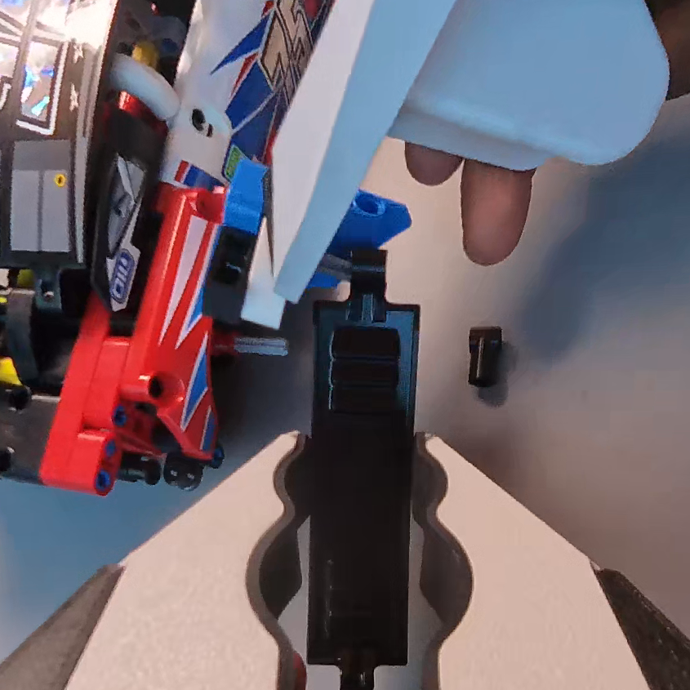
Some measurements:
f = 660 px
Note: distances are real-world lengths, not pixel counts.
| d(the spot at pixel (x=563, y=217), the spot at pixel (x=384, y=229)) | 6.7 cm |
| d(the spot at pixel (x=581, y=625), the spot at pixel (x=110, y=474)) | 11.7 cm |
| d(the spot at pixel (x=260, y=122), the spot at pixel (x=51, y=466)) | 11.0 cm |
| the spot at pixel (x=563, y=217)-the spot at pixel (x=384, y=229) closer to camera | The spot at pixel (x=384, y=229) |
| depth to the spot at pixel (x=110, y=474) | 15.6 cm |
| nearer item, the spot at pixel (x=461, y=71) vs the spot at pixel (x=581, y=625) | The spot at pixel (x=581, y=625) |
| depth reading for the spot at pixel (x=51, y=466) | 15.6 cm |
